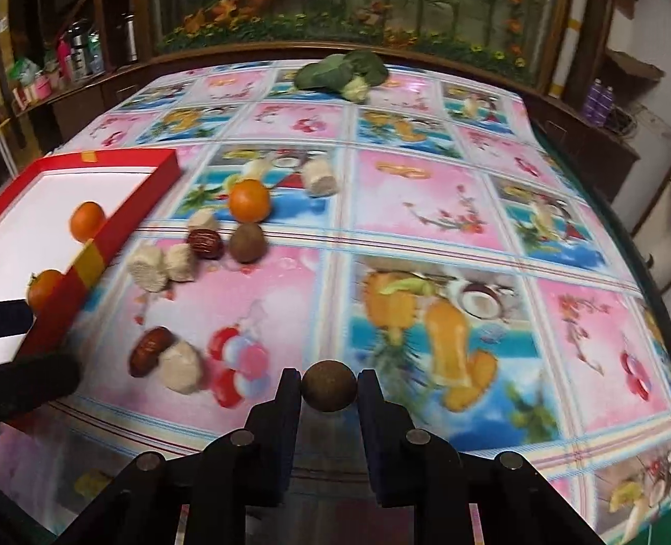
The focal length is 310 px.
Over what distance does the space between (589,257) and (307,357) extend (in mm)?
287

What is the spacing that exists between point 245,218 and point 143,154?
152mm

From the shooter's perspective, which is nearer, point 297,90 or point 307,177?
point 307,177

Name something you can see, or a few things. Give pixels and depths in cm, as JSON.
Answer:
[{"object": "table", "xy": [446, 200], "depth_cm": 25.9}, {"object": "red-rimmed tray", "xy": [125, 231], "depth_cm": 19.8}]

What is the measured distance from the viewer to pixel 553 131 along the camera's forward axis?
104.4 cm

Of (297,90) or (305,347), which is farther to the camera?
(297,90)

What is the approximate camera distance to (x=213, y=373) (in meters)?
0.14

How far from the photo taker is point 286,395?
9.7 centimetres

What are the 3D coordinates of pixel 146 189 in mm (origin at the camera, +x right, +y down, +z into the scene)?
(-151, -70, 213)

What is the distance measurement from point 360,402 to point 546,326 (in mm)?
158

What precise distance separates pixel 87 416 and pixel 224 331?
3.81 inches

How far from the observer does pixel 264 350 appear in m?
0.16

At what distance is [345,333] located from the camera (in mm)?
166

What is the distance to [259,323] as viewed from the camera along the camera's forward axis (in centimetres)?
16.6

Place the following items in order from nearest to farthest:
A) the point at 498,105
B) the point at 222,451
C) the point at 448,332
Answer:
the point at 222,451, the point at 448,332, the point at 498,105

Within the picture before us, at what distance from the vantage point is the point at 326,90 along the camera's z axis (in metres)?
0.44

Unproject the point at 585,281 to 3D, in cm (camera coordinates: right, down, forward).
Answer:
(22.2, 0.3, 21.3)

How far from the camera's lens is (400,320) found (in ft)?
0.57
